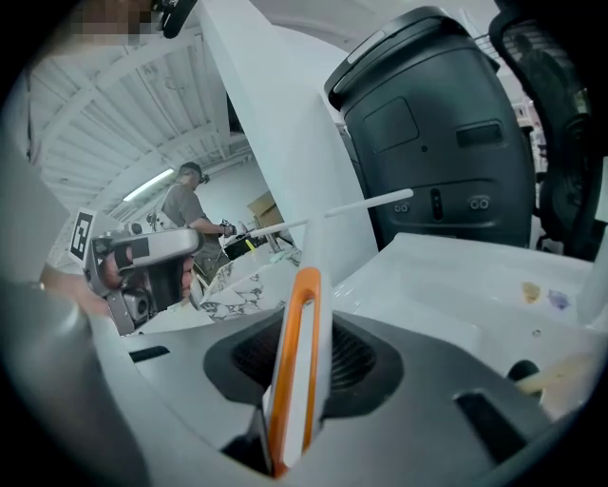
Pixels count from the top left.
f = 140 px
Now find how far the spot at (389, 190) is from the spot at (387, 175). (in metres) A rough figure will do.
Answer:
My estimate is 0.05 metres.
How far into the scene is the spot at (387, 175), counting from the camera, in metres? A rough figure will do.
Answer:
Roughly 0.40 metres from the viewpoint.
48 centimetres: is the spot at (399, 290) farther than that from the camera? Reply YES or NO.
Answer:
NO
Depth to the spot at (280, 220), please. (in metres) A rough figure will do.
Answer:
Estimated at 1.66 metres.
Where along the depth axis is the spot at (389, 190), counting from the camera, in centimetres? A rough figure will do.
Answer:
That's 42 centimetres.
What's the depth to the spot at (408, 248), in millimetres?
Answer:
About 300 millimetres from the camera.
